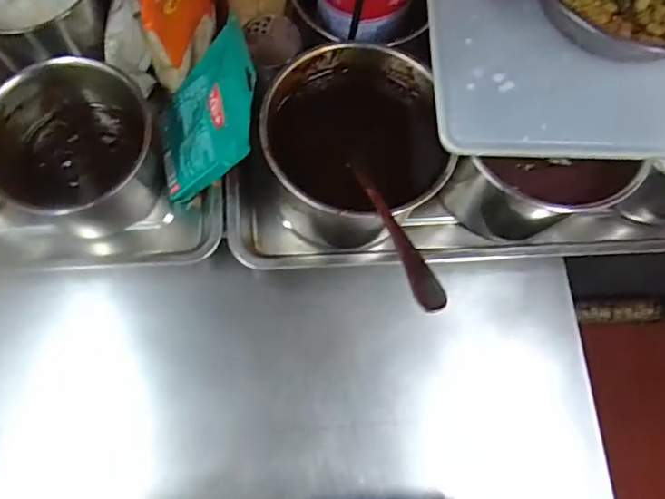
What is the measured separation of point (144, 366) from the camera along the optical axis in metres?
0.544

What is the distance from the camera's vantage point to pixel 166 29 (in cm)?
50.2

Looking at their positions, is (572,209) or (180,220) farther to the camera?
(180,220)

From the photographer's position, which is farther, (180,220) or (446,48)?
(180,220)

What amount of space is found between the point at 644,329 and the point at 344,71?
140.3 cm

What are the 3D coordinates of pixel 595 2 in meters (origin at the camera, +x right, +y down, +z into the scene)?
(0.248, -0.234, 0.529)

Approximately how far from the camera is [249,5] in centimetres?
53.6

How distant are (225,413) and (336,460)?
0.389 ft

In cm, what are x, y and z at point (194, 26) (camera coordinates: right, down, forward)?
(-14.1, -22.7, 53.8)

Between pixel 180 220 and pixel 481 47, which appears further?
pixel 180 220

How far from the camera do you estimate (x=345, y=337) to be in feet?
1.839

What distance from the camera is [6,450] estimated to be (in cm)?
50.8

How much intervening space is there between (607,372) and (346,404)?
140.6 centimetres

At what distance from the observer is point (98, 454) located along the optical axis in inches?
20.41

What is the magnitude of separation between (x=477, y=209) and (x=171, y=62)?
35.1 cm

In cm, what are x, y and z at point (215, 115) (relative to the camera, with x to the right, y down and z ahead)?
(-10.8, -12.3, 48.5)

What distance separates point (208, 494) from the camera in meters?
0.503

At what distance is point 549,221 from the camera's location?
0.566 meters

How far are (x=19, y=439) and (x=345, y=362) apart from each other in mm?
335

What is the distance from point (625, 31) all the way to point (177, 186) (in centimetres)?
44.8

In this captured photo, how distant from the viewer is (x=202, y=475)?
0.510 metres
